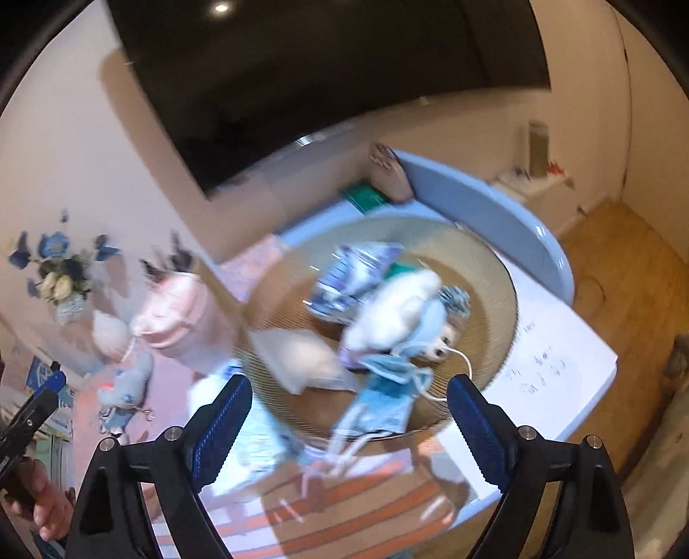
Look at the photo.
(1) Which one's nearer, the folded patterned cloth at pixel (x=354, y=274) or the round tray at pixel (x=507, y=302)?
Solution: the round tray
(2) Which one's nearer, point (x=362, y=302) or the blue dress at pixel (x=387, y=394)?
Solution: the blue dress at pixel (x=387, y=394)
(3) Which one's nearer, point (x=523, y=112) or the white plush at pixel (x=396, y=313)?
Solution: the white plush at pixel (x=396, y=313)
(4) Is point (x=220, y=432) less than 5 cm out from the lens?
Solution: no
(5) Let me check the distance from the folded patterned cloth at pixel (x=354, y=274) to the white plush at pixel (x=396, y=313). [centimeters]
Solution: around 8.9 cm
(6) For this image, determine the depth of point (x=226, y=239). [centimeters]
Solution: around 51.9 cm
